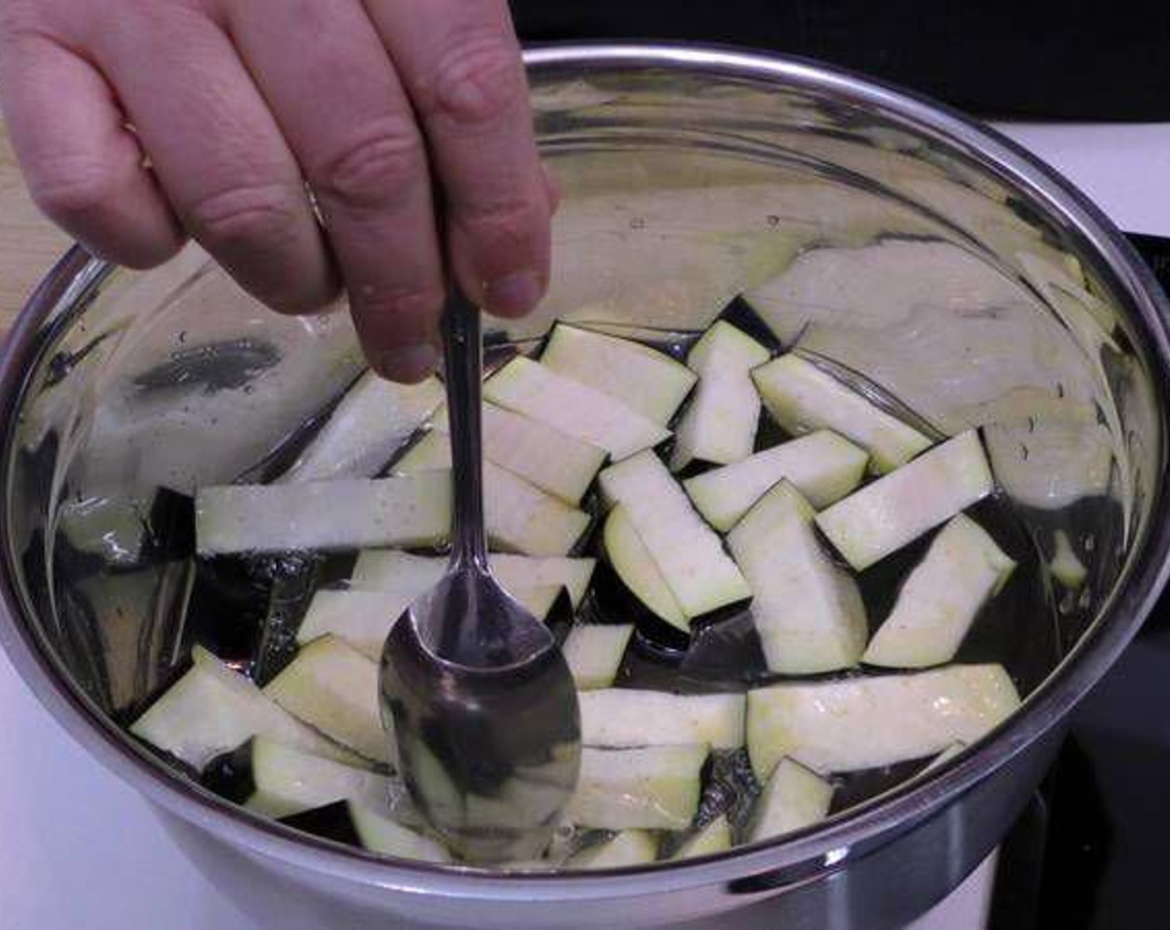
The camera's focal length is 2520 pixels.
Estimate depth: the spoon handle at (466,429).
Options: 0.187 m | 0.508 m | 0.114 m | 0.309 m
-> 0.508 m
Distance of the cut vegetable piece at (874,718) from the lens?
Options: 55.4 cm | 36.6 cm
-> 55.4 cm
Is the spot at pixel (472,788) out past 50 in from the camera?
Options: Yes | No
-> No
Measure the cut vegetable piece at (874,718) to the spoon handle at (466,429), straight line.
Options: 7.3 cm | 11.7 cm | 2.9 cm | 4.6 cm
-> 11.7 cm
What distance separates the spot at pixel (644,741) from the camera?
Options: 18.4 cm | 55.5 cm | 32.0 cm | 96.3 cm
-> 55.5 cm
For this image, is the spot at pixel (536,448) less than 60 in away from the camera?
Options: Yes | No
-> Yes
